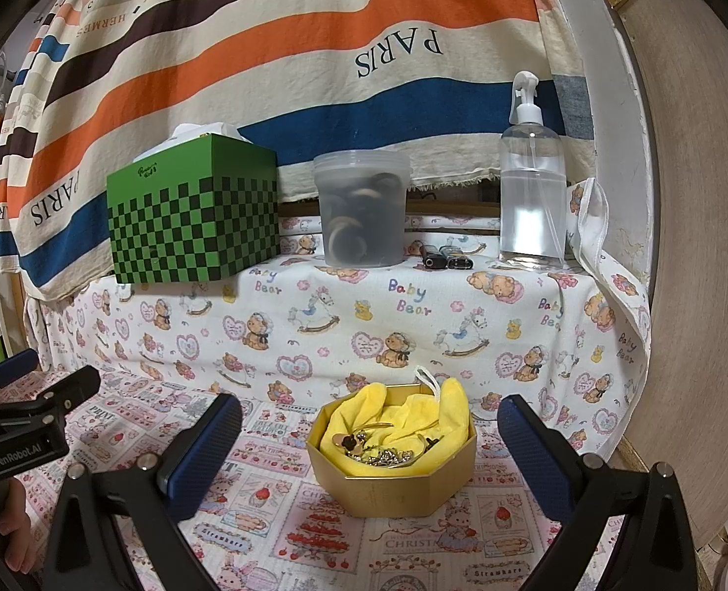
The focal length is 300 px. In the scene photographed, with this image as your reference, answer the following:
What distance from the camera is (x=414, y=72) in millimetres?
246

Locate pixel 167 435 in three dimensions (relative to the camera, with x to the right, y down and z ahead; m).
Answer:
(-0.196, 0.136, 0.230)

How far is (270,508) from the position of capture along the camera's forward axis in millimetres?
166

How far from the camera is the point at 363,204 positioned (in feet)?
0.834

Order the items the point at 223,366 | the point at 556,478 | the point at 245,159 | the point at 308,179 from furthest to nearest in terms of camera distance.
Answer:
the point at 308,179, the point at 223,366, the point at 245,159, the point at 556,478

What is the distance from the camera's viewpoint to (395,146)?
300mm

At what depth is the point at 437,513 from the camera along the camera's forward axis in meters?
0.158

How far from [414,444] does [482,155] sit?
283mm

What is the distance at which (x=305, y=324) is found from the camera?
27.1cm

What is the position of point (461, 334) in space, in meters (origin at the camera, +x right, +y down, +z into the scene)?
(0.081, 0.032, 0.241)

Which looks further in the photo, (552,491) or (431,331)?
(431,331)

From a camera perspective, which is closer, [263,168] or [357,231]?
[357,231]

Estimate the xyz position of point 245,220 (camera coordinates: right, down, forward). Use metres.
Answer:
(-0.119, -0.077, 0.282)

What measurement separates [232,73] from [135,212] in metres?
0.212

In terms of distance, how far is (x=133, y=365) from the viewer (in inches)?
12.91

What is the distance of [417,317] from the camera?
245 mm

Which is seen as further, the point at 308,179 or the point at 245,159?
the point at 308,179

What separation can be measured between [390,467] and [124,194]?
1.193ft

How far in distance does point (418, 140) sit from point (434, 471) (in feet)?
0.966

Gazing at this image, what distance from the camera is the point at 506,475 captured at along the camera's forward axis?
191 mm

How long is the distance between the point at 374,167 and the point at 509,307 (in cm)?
16.4

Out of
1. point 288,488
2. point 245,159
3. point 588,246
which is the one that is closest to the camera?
point 288,488

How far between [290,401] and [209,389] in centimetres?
11.1
